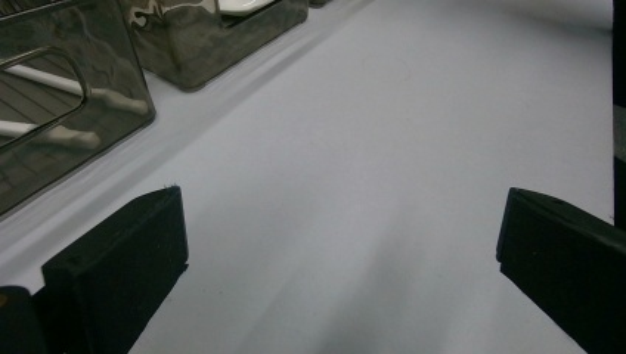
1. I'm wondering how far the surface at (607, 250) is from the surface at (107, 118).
A straight line from the surface at (107, 118) to the surface at (607, 250) would be 206 millimeters long.
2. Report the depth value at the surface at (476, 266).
Looking through the camera, the surface at (476, 266) is about 157 millimeters away.
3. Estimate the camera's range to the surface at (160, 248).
Along the camera's viewing axis, the surface at (160, 248) is 75 millimeters out.
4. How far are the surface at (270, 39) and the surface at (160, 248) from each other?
In the real scene, the surface at (270, 39) and the surface at (160, 248) are separated by 230 millimeters, point to point.
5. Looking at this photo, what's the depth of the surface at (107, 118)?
The surface at (107, 118) has a depth from the camera of 172 millimeters.
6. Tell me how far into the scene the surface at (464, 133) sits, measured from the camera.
The z-distance from the camera to the surface at (464, 133) is 219 millimeters.
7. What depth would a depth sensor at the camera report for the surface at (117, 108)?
The distance between the camera and the surface at (117, 108) comes out to 175 millimeters.
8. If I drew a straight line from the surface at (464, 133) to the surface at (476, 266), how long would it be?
Taking depth into account, the surface at (464, 133) and the surface at (476, 266) are 99 millimeters apart.
